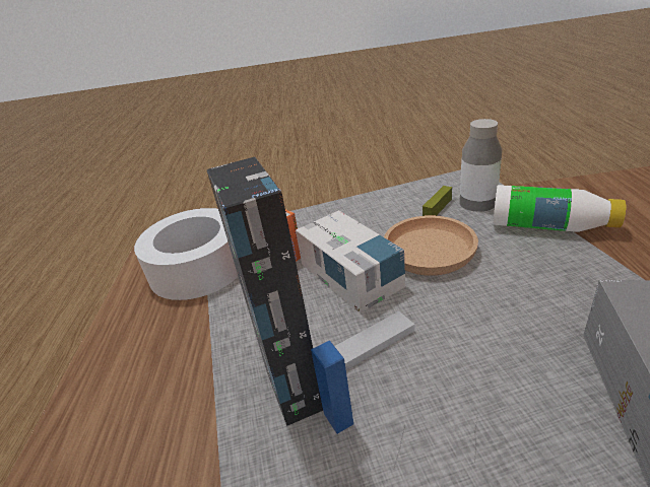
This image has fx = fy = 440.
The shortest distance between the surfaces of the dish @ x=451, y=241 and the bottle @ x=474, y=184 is 5.3 centimeters.
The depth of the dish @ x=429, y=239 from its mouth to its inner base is 1.3 centimeters.
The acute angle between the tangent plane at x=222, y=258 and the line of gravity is 0°.
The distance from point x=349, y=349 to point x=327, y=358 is 9.3 centimeters.
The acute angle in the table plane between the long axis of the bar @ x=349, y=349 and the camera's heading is 64°.
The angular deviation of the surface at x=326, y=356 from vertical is 90°.
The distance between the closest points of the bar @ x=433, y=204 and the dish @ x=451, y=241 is 1.5 centimeters.
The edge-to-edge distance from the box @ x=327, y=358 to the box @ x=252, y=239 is 0.3 centimeters.
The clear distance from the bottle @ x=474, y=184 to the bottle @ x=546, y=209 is 0.8 centimeters.
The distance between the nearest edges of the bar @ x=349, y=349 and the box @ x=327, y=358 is 2.7 centimeters.
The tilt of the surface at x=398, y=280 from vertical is 0°.
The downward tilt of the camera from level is 34°.
